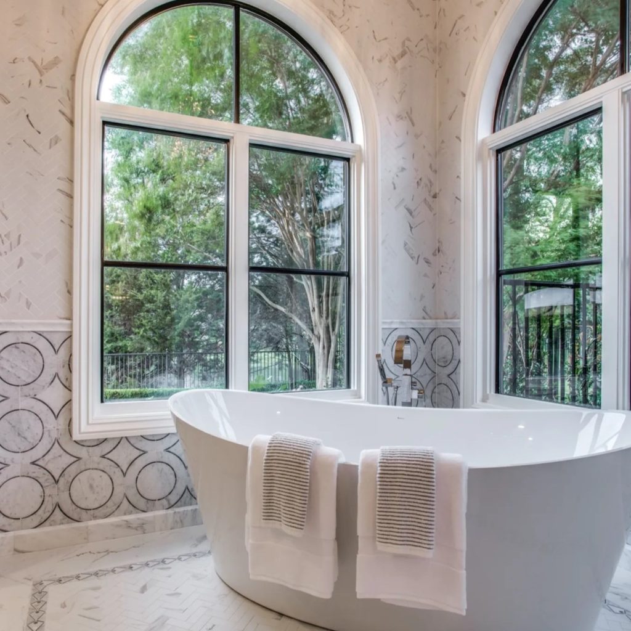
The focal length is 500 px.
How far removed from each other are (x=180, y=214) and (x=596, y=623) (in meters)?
2.34

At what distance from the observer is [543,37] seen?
7.96ft

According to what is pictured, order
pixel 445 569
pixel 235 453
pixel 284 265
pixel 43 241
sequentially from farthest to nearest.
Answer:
pixel 284 265, pixel 43 241, pixel 235 453, pixel 445 569

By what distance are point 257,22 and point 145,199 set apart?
117 cm

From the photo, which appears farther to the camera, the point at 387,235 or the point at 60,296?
the point at 387,235

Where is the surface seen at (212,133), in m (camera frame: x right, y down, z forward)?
(-0.52, -0.92, 2.50)

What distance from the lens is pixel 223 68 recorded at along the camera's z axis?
102 inches

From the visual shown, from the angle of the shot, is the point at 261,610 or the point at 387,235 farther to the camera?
the point at 387,235

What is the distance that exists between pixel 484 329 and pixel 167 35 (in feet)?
7.29

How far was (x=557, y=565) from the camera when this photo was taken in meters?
1.32

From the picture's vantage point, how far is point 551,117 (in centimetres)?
229

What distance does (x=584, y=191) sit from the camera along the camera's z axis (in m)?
2.19

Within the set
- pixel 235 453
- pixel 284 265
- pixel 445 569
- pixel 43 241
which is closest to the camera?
pixel 445 569

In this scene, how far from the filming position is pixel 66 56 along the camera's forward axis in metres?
2.17

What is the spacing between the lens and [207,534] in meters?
1.86

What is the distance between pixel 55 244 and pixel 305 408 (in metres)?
1.33

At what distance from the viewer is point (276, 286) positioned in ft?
8.82

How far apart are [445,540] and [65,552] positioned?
169cm

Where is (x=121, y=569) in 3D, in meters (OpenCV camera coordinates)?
(-0.76, 1.00, 1.96)

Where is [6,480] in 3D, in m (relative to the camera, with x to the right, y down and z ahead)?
(-1.29, 0.69, 2.07)

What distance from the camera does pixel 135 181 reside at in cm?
239

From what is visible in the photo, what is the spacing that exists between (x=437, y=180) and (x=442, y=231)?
31 cm

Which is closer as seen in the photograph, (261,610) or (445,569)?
(445,569)
